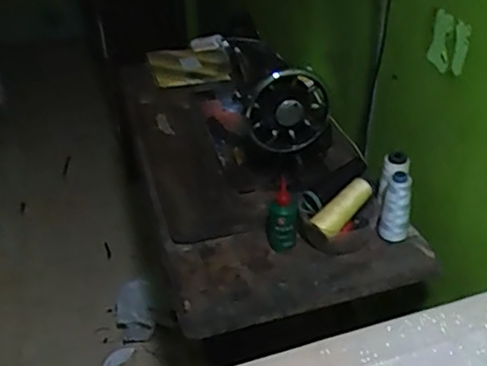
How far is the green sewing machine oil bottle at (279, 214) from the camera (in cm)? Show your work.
Edge pixels: (282, 176), (278, 252)
True size ≈ 11.3 cm
Size in pixels = sqrt((282 - 278)^2 + (252 - 176)^2) = 76 px
Focal length ≈ 590 px
Distance from the camera = focal length * true size / size in pixels = 590 * 11.3 / 76 = 87.7 cm
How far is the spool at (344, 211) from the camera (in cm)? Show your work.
Edge pixels: (319, 230), (370, 185)
True size ≈ 10.4 cm
Size in pixels = sqrt((370 - 319)^2 + (230 - 185)^2) = 68 px
Distance from the camera = focal length * true size / size in pixels = 590 * 10.4 / 68 = 90.2 cm
